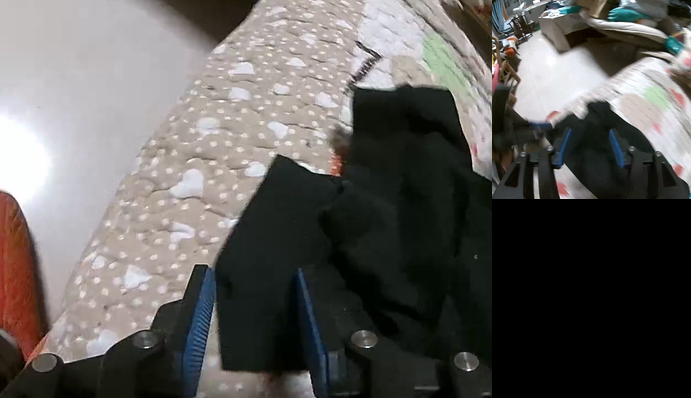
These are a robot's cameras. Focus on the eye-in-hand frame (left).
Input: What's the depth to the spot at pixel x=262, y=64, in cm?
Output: approximately 21.5 cm
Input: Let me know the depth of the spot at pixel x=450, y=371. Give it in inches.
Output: approximately 2.4 in
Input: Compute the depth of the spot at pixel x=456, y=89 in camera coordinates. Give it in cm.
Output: approximately 29.0 cm
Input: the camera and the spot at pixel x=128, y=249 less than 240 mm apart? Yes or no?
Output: yes
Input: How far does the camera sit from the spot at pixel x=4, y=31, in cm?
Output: approximately 40.6 cm
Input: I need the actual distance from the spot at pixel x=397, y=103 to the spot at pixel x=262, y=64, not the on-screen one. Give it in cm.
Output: approximately 9.3 cm
